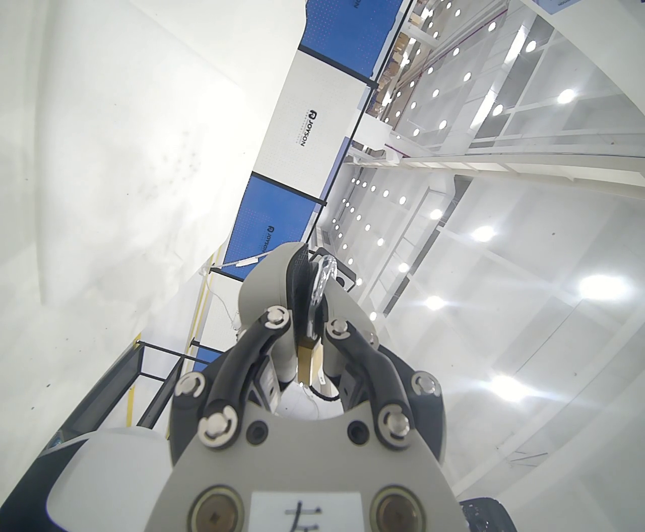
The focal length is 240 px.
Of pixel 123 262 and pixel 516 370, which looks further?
pixel 516 370

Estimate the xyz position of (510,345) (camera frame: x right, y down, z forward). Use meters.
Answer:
(4.986, 2.019, 5.845)

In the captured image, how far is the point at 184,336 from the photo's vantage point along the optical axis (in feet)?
11.955

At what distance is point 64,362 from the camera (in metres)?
0.208

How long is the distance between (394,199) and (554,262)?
21.223 ft

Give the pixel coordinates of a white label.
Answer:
[305,512]

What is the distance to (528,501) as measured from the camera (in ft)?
15.569

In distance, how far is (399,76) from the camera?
11076mm

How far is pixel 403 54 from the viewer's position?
421.10 inches

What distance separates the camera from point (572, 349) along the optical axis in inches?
187.19

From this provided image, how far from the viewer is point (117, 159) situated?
17.2 centimetres

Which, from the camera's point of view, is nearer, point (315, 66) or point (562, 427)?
point (315, 66)

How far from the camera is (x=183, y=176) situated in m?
0.283

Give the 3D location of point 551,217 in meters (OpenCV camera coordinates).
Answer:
(6.019, -1.219, 5.742)

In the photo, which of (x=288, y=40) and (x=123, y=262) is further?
(x=288, y=40)

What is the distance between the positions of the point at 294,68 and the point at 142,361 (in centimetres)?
339.7

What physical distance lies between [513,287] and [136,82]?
26.448 feet

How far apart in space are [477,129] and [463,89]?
209.0cm
